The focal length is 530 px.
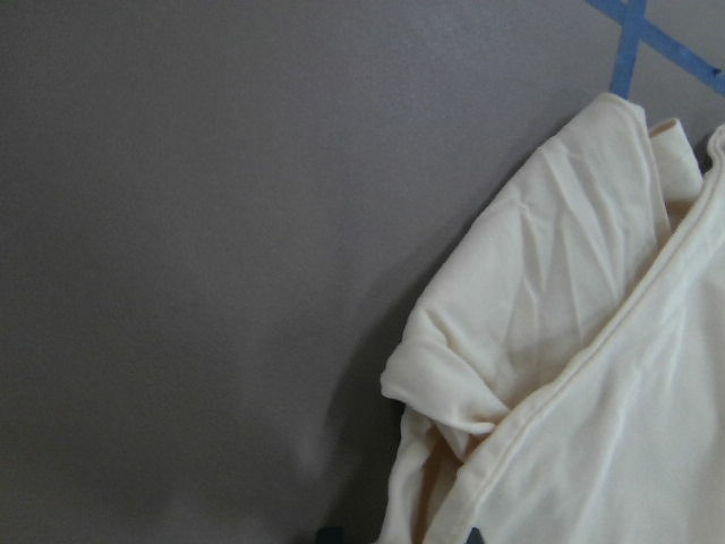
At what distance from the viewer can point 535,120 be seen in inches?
7.60

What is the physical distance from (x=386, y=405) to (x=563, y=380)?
0.182 feet

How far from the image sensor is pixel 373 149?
6.58 inches

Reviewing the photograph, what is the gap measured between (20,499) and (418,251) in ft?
0.419

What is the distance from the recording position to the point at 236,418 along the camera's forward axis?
0.148 m

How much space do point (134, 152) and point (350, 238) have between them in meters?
0.065

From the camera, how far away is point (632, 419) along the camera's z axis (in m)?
0.186

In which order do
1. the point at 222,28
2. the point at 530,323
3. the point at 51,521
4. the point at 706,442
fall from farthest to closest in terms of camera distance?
the point at 706,442, the point at 530,323, the point at 222,28, the point at 51,521

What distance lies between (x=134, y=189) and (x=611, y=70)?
181 mm

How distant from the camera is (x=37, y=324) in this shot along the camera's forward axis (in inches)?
5.10

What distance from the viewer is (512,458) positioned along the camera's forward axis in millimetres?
155

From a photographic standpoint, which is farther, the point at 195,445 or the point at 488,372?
the point at 488,372

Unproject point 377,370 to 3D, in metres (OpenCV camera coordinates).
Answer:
(0.005, 0.030, 0.166)

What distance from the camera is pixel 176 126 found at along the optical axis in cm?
14.4

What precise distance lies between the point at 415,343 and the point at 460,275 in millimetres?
28

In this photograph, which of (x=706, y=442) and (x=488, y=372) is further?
(x=706, y=442)

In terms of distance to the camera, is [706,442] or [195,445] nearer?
[195,445]

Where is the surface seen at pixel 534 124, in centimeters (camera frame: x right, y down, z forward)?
(6.3, -5.5, 19.3)

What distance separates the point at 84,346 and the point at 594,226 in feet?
0.532

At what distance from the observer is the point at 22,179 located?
12.9 centimetres

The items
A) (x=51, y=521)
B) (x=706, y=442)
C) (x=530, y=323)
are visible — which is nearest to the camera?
(x=51, y=521)

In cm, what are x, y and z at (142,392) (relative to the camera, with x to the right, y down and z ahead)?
(-5.8, 3.1, 13.8)

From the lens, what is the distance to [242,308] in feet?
0.489
